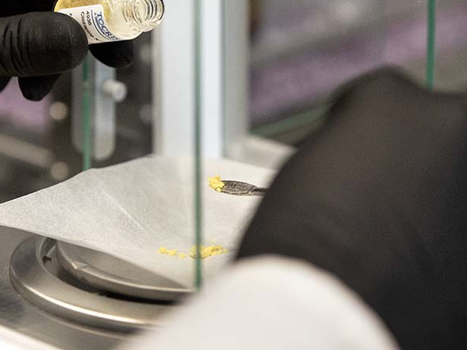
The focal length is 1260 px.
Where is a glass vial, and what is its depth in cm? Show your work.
Pixel: (113, 10)
Opposite edges: (54, 9), (162, 12)
Apparent size = sqrt((162 - 54)**2 + (12 - 9)**2) = 108 px
Physical size ~ 3.8 cm
Distance = focal length * physical size / apparent size = 1260 * 3.8 / 108 = 44.3 cm
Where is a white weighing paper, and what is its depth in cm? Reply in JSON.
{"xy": [141, 211], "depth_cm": 43.1}
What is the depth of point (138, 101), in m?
0.561
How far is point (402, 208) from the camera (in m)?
0.334
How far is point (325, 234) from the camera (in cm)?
32.5
